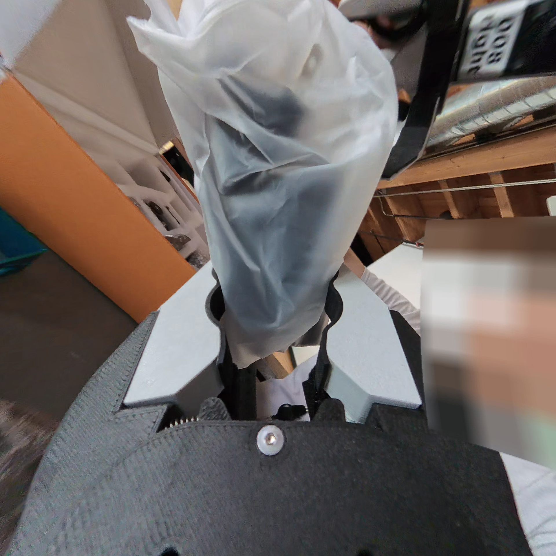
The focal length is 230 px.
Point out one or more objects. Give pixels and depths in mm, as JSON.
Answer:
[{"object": "frosted white plastic bag", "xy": [270, 150], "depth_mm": 79}, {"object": "orange-edged box", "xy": [75, 195], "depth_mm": 198}]

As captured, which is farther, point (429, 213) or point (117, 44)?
point (429, 213)

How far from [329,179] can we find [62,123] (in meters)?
0.28

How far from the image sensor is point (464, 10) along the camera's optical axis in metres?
0.15

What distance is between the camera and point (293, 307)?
0.344 feet

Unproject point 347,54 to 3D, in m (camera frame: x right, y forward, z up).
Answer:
(0.023, 0.078, 0.075)

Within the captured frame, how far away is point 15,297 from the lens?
0.16 meters

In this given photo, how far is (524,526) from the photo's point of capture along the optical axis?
0.28 metres

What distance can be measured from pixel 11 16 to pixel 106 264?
0.588 ft

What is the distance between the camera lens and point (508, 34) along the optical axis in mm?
163

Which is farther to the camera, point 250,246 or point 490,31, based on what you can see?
point 490,31

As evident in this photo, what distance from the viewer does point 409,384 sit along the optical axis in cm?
6.5

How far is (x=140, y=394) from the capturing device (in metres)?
0.06

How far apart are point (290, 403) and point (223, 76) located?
17.46 inches

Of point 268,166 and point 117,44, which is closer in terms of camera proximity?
point 268,166

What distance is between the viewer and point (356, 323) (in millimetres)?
85

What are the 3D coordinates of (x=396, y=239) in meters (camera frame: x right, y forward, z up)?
(2.414, 4.738, 0.773)

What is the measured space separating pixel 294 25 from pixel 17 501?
219 mm
